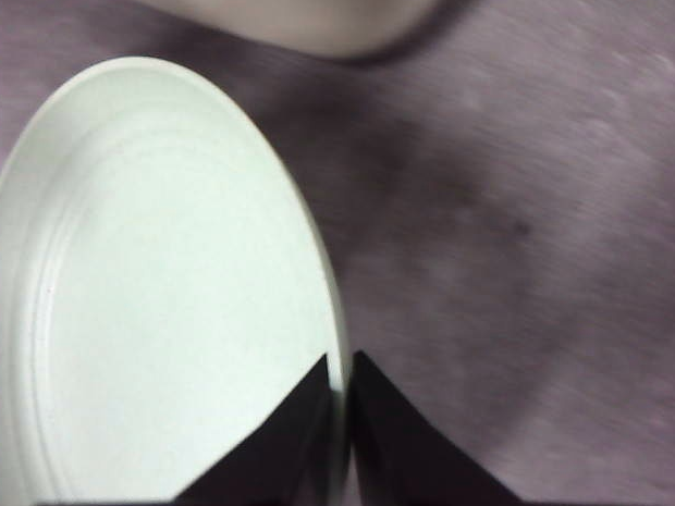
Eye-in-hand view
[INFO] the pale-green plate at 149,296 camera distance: 16.8 centimeters
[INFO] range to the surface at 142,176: 16.9 centimeters
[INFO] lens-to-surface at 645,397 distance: 16.9 centimeters
